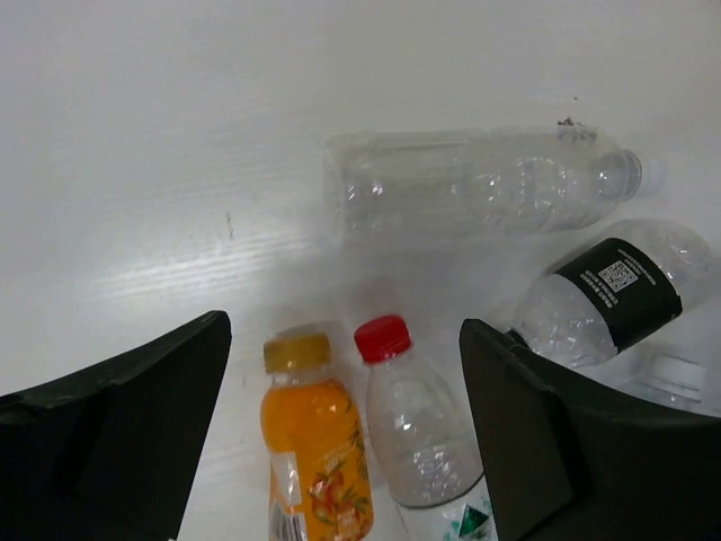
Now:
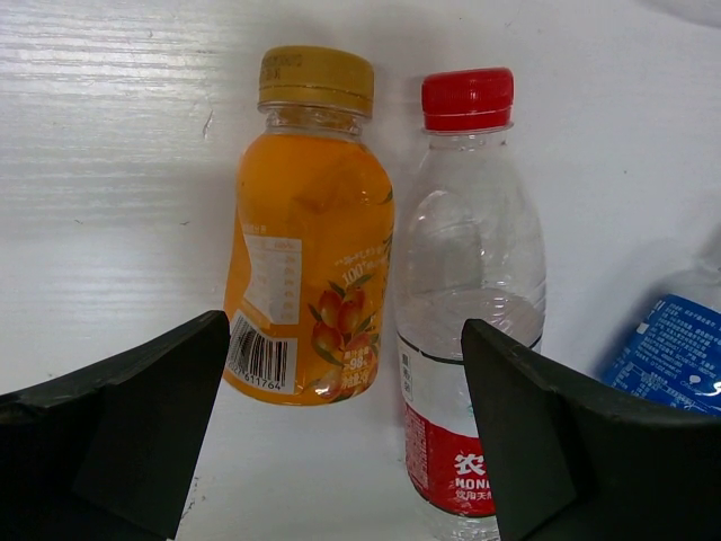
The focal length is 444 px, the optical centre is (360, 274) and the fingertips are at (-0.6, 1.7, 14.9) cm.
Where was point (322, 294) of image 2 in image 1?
[313, 481]
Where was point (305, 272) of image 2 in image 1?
[300, 470]
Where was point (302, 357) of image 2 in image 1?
[309, 524]
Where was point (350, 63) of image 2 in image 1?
[308, 341]
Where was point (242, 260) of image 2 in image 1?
[270, 467]
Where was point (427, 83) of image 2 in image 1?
[356, 337]
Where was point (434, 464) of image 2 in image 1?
out of view
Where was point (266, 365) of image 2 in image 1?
[289, 533]
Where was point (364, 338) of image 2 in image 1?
[350, 503]
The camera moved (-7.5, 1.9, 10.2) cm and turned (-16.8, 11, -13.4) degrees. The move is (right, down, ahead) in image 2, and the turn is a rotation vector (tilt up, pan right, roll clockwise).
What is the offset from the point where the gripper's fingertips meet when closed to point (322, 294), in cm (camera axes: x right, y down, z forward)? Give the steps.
Same point in image 1: (313, 481)
Lens distortion: small
Corrected for the turn = (313, 481) rotated by (16.8, -11, 13.4) degrees = (201, 319)
Parallax in x = 201 - 322 = -121 px
Pixels from centre = 201 - 360 = -159 px
Depth = (focal length × move right - pixels from centre × move ahead) / parallax = (444 × (-7.5) - (-159) × 10.2) / (-121) = (-3330 - (-1621.8)) / (-121) = -1708.2 / (-121) = 14.1 cm
Right of the camera = (x - centre x) × depth / focal length = (322 - 360) × 14.1 / 444 = -1.2 cm
Down from the camera = (y - centre y) × depth / focal length = (294 - 274) × 14.1 / 444 = 0.6 cm
Offset = (right, down, depth) - fingertips = (-1.2, 0.6, 14.1) - (-0.6, 1.7, 14.9) = (-0.6, -1.1, -0.8) cm
Between the fingers? maybe
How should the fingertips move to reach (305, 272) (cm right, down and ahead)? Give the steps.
Same point in image 1: (300, 470)
Lens distortion: small
Corrected for the turn = (300, 470) rotated by (16.8, -11, 13.4) degrees = (189, 307)
Parallax in x = 189 - 305 = -116 px
Pixels from centre = 189 - 360 = -171 px
Depth = (focal length × move right - pixels from centre × move ahead) / parallax = (444 × (-7.5) - (-171) × 10.2) / (-116) = (-3330 - (-1744.2)) / (-116) = -1585.8 / (-116) = 13.7 cm
Right of the camera = (x - centre x) × depth / focal length = (305 - 360) × 13.7 / 444 = -1.7 cm
Down from the camera = (y - centre y) × depth / focal length = (272 - 274) × 13.7 / 444 = -0.1 cm
Offset = (right, down, depth) - fingertips = (-1.7, -0.1, 13.7) - (-0.6, 1.7, 14.9) = (-1.1, -1.8, -1.2) cm
Between the fingers? no
